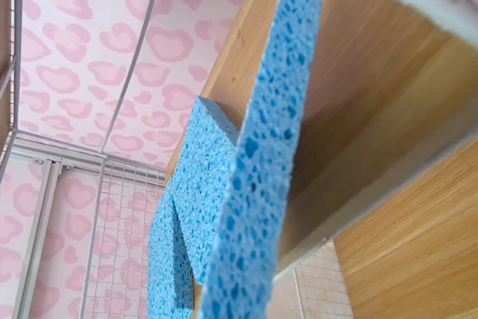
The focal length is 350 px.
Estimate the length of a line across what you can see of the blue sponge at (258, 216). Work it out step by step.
Physical span ≈ 1.3 cm
Edges: (221, 210), (282, 221)
Span in pixels = √((282 - 221)² + (221 - 210)²) = 62 px
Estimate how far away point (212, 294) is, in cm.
7.0
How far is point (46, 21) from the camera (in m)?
0.53
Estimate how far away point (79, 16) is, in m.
0.51
